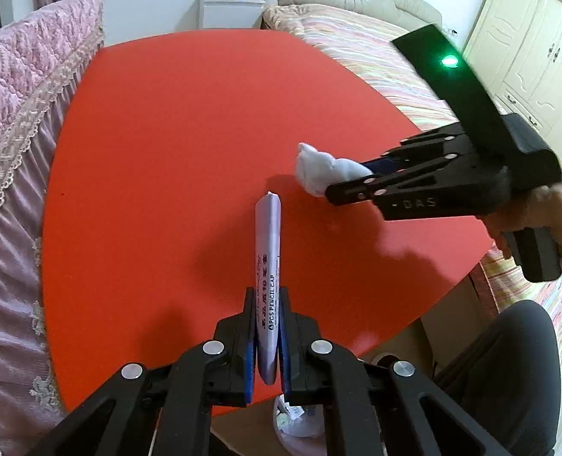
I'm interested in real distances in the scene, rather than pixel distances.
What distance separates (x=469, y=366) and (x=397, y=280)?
0.28 meters

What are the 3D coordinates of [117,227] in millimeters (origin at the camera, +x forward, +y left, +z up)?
(185, 133, 1)

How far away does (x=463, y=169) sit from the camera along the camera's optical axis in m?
0.12

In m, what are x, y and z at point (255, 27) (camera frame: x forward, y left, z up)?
(1.223, 0.130, 1.188)

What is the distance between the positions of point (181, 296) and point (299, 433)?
521 mm

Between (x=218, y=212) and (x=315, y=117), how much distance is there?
0.664ft

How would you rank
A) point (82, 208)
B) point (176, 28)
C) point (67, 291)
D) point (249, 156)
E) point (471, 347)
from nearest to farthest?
point (67, 291)
point (82, 208)
point (249, 156)
point (471, 347)
point (176, 28)

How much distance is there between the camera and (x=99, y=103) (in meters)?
0.28

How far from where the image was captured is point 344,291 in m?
0.19

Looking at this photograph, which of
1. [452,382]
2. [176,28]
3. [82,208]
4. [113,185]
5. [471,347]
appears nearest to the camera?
[82,208]

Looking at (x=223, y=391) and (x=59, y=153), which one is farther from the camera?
(x=59, y=153)

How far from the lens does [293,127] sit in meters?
0.30

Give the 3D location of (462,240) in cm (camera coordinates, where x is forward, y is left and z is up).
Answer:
(25.8, -21.4, -1.4)

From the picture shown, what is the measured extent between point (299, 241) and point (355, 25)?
1506 millimetres

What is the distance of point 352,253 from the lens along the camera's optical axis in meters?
0.21

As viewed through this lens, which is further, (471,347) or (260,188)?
(471,347)

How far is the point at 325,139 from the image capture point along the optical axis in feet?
0.99

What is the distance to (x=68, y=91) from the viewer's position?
286 mm

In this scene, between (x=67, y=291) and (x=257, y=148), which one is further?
(x=257, y=148)

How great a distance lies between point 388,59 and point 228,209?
1108 mm

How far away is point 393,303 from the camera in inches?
7.71

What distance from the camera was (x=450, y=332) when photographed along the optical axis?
504 millimetres

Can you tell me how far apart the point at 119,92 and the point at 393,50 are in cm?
135.0
